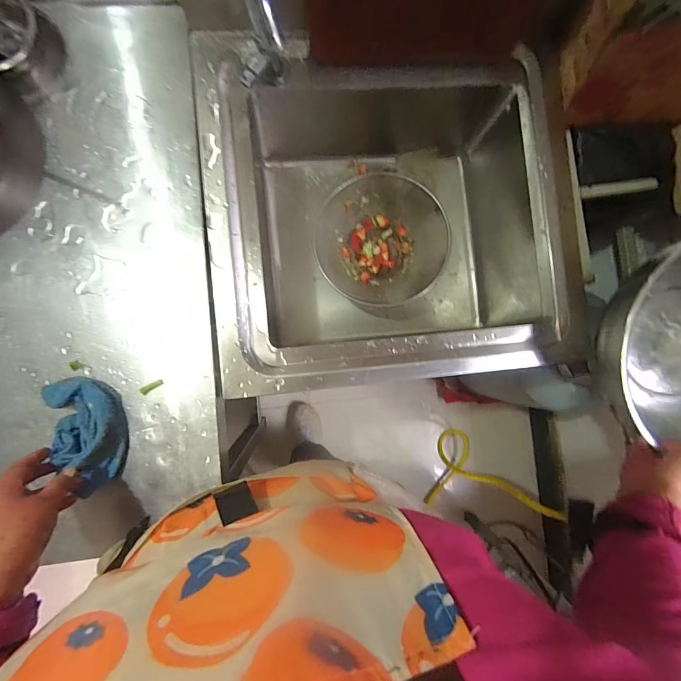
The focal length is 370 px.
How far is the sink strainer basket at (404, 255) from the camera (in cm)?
75.0
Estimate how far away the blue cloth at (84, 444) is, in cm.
49.8
